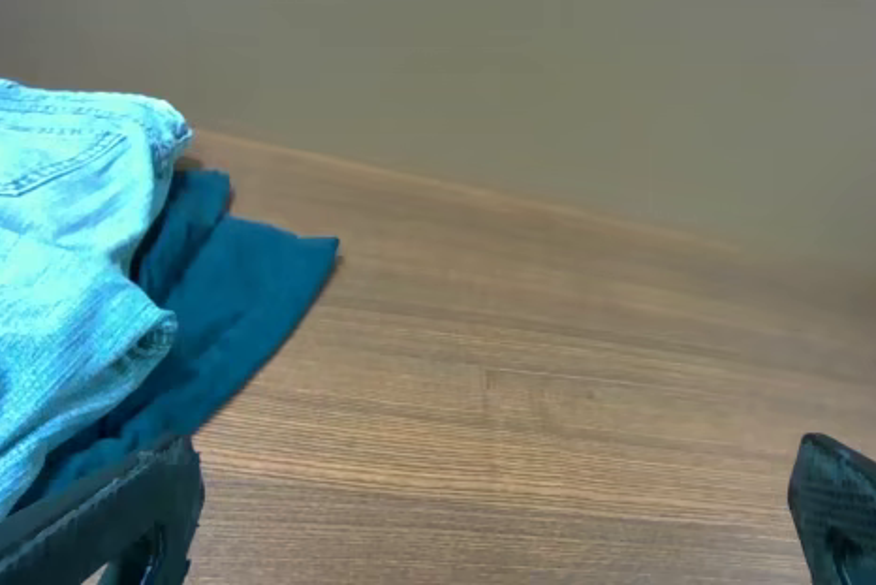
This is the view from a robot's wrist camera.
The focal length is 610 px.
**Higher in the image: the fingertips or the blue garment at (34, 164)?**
The blue garment at (34, 164)

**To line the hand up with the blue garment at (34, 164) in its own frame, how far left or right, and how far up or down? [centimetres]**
Left 26.1cm; down 3.4cm

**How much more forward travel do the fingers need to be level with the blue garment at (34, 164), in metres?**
0.252m

